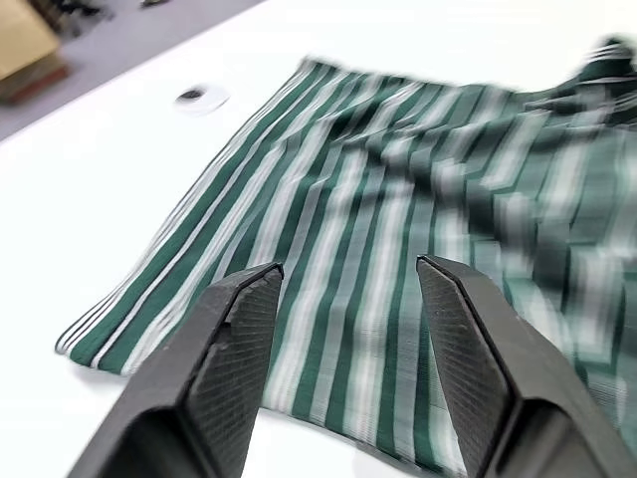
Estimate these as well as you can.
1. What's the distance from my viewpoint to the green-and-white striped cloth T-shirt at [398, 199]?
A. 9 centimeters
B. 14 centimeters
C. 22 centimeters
C.
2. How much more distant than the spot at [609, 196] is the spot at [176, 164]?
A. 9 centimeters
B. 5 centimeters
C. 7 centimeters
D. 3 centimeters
A.
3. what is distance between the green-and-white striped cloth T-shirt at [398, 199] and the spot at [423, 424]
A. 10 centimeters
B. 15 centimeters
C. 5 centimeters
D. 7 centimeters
B.
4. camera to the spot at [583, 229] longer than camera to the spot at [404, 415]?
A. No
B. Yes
B.
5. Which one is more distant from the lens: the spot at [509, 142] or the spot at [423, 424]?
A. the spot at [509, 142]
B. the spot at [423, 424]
A.
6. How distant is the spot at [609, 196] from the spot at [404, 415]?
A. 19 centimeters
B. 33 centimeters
A.
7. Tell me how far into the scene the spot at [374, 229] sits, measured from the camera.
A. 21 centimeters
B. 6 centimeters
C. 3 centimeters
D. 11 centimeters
A.
